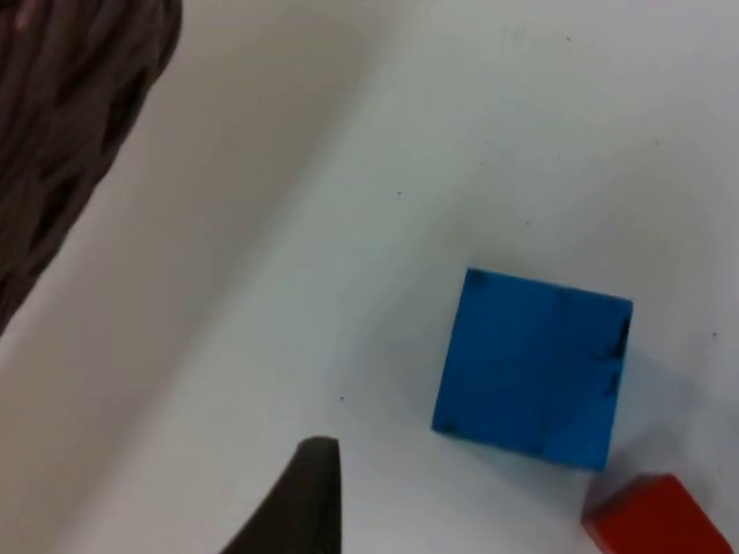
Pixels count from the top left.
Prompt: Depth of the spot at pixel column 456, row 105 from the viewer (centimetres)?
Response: approximately 28.3 cm

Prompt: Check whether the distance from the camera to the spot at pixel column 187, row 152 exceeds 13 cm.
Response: yep

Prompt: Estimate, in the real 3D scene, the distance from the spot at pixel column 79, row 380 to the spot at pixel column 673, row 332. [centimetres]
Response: approximately 22.0 cm

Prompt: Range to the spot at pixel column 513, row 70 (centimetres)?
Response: approximately 28.3 cm

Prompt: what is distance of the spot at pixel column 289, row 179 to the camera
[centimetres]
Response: approximately 28.2 cm

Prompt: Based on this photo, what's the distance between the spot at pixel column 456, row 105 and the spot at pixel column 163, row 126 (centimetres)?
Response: approximately 12.1 cm

